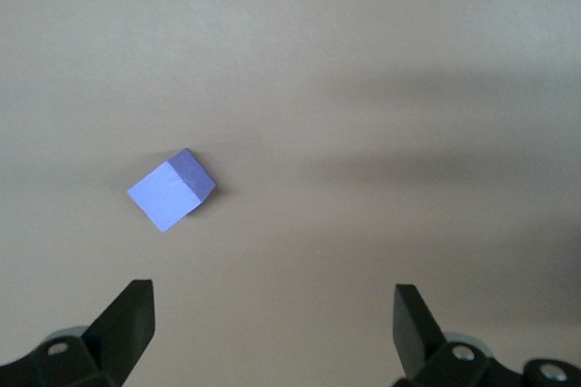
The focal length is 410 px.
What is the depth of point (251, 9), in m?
0.44
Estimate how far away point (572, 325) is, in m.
0.51
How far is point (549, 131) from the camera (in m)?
0.46
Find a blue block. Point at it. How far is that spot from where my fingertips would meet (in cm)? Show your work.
Where the fingertips would meet: pixel (274, 304), depth ≈ 16.4 cm
Blue block: pixel (178, 185), depth ≈ 43.2 cm
Ahead = object depth - fingertip depth = 43.2 - 16.4 = 26.8 cm
Right of the fingertips ≈ -11.9 cm
Down from the fingertips ≈ -2.5 cm
Total distance = √(ahead² + right² + down²) = √(26.8² + (-11.9)² + (-2.5)²) = 29.4 cm
